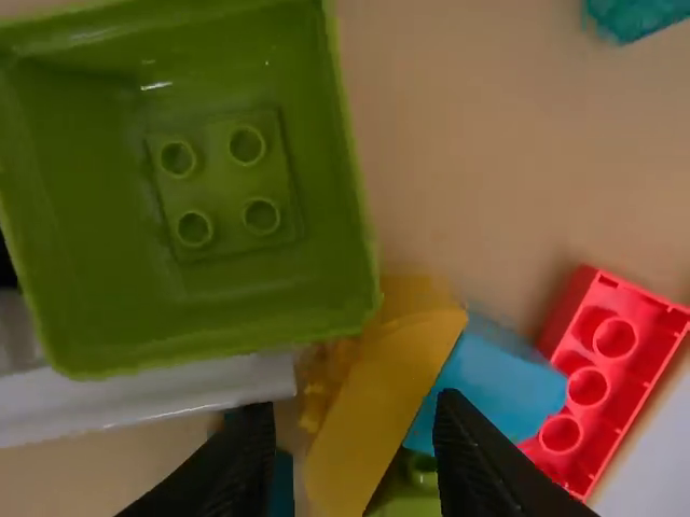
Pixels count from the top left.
Prompt: At what distance from the camera does the light blue block at column 495, row 376 appear? Use millimeters.
Response: In camera coordinates, the light blue block at column 495, row 376 has a depth of 100 millimeters.

Prompt: Could you estimate how far the green open box at column 194, row 217 is from the camera? Use millimeters.
Response: Along the camera's viewing axis, the green open box at column 194, row 217 is 110 millimeters out.

Prompt: Tell which is farther away: the spot at column 520, row 311 or the yellow sloped block at column 372, row 415.
Response: Between the spot at column 520, row 311 and the yellow sloped block at column 372, row 415, the object deeper in the scene is the spot at column 520, row 311.

